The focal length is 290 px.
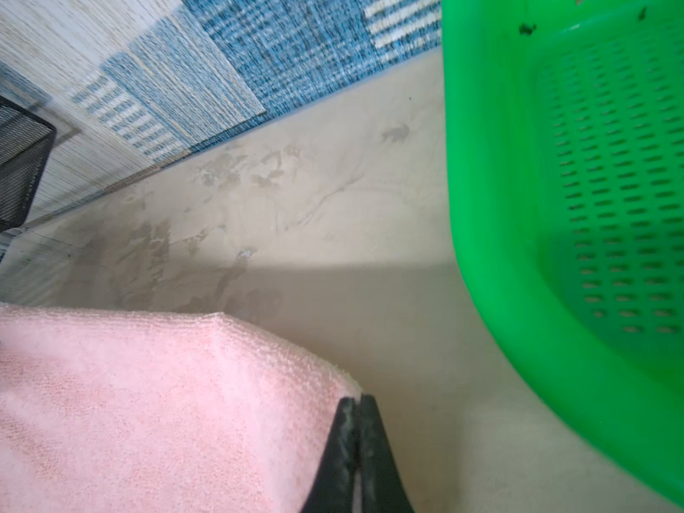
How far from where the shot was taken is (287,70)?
0.987 ft

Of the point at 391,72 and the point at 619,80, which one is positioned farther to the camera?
the point at 391,72

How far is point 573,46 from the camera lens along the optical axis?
0.563 feet

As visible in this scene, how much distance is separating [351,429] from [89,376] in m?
0.223

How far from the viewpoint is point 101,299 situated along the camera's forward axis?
34.2 cm

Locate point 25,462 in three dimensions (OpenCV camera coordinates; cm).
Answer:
(-23.3, 14.2, 22.6)

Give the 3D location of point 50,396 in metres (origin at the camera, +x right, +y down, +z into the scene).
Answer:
(-0.209, 0.094, 0.220)

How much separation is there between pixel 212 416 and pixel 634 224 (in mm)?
249

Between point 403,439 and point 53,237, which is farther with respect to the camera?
point 53,237

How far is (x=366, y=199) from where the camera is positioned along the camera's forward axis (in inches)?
8.59

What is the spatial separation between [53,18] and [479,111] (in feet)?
1.278

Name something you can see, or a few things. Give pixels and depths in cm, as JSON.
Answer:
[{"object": "green basket", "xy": [616, 222], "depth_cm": 13.4}]

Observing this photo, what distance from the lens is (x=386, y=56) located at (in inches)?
11.08

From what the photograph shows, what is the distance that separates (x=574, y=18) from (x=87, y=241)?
0.560m

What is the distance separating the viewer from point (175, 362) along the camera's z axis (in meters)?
0.186

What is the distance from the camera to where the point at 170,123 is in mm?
365

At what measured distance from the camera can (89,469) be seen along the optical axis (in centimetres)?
21.1

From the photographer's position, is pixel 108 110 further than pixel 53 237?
No
